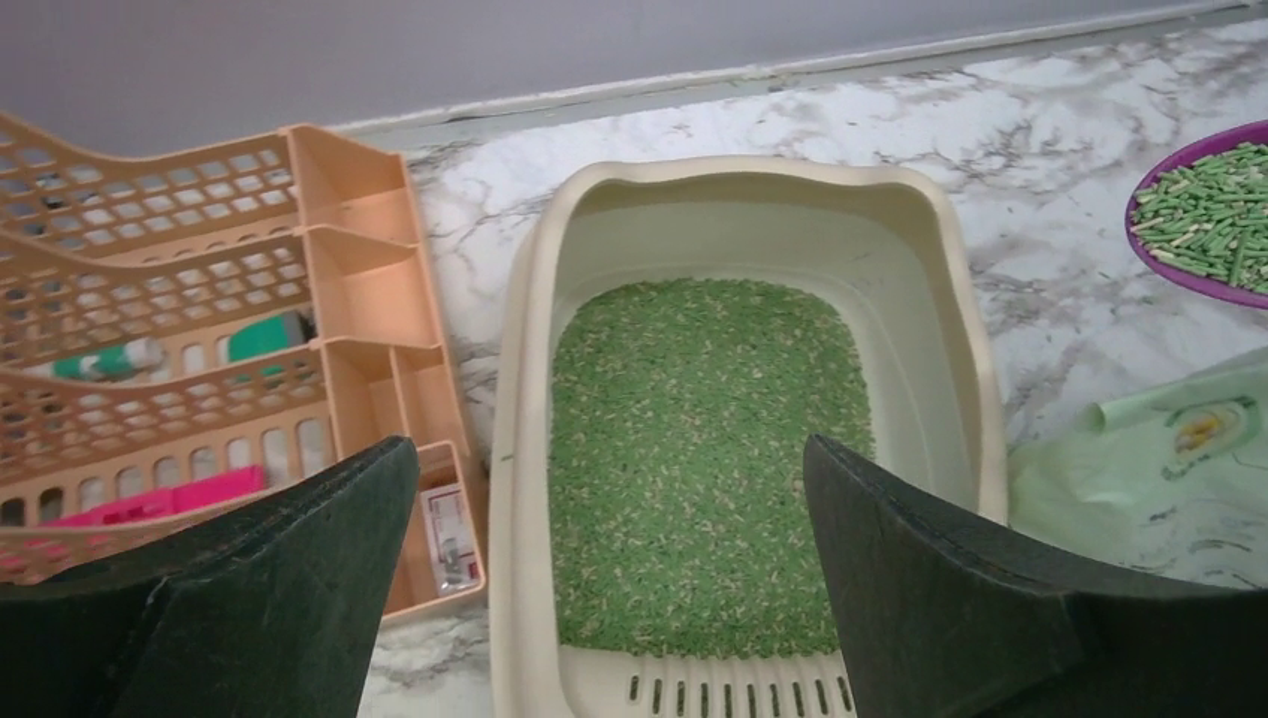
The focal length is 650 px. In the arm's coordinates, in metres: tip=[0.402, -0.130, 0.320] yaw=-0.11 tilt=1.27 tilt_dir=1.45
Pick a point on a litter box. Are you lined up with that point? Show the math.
Litter box: pixel (842, 232)
Going straight down, the gripper lands at: (603, 567)
Offset right in the image ≈ 0.157 m
Offset up in the image ≈ 0.210 m
Image right, in the arm's axes = (cos(yaw), sin(yaw)) = (cos(-0.11), sin(-0.11)) = (0.994, -0.110)
Image up, in the arm's axes = (-sin(yaw), cos(yaw)) = (0.110, 0.994)
Move = offset right × image right + offset up × image up = 0.157 × (0.994, -0.110) + 0.210 × (0.110, 0.994) = (0.179, 0.191) m
Goal = tip + move = (0.402, -0.130) + (0.179, 0.191) = (0.581, 0.061) m
Length of the move = √(0.179² + 0.191²) = 0.262 m
Lined up (within 0.02 m)? 0.262 ≥ 0.02, so no
